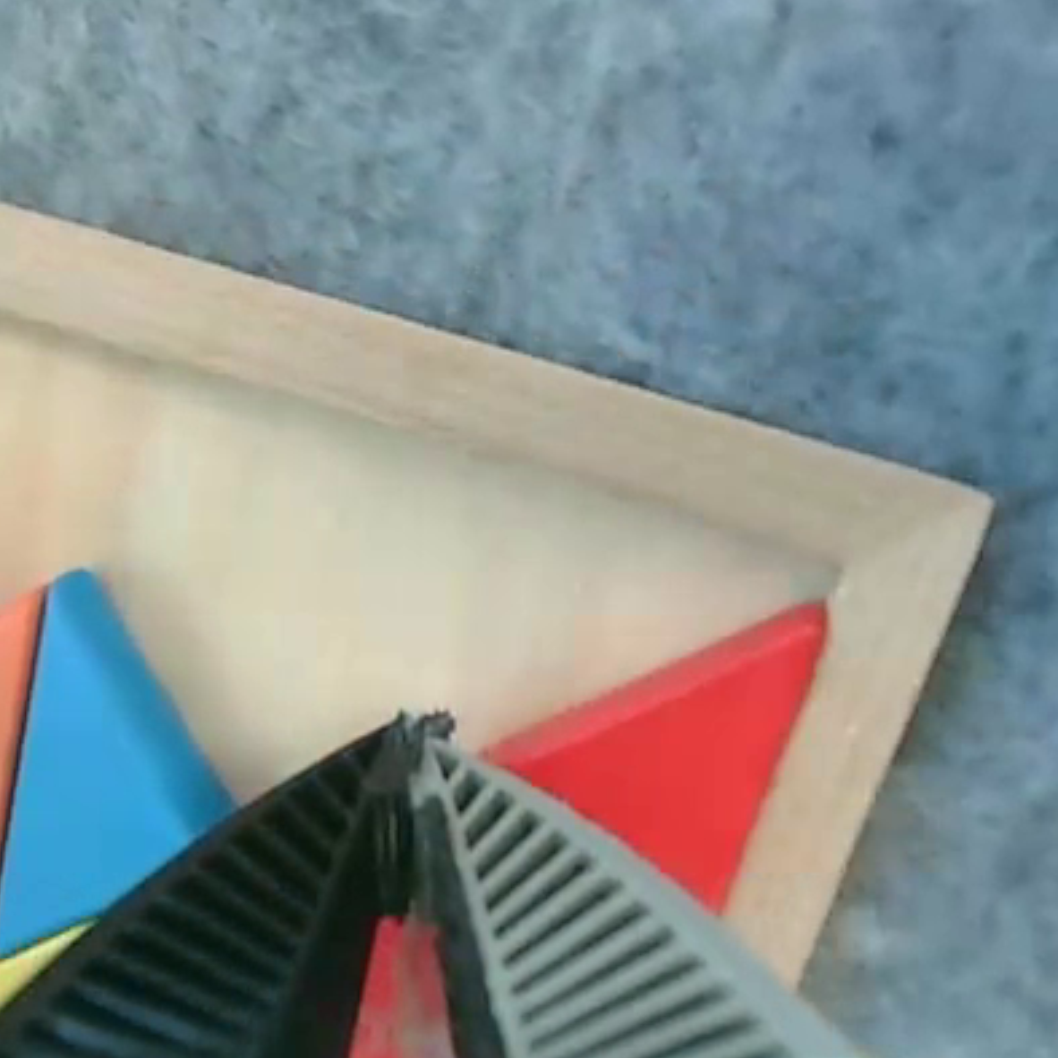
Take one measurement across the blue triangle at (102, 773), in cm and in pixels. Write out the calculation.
Physical size: about 2.2 cm
Endpoints: (21, 760), (227, 795)
Size in the image = sqrt((227 - 21)^2 + (795 - 760)^2) = 209 px
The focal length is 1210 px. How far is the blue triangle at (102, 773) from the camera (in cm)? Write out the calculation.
Distance = focal length * physical size / size in the image = 1210 * 2.2 / 209 = 12.7 cm
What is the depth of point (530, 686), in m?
0.123
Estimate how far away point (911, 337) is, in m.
0.106
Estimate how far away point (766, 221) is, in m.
0.106
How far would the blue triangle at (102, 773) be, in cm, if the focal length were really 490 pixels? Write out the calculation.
Distance = focal length * physical size / size in the image = 490 * 2.2 / 209 = 5.2 cm
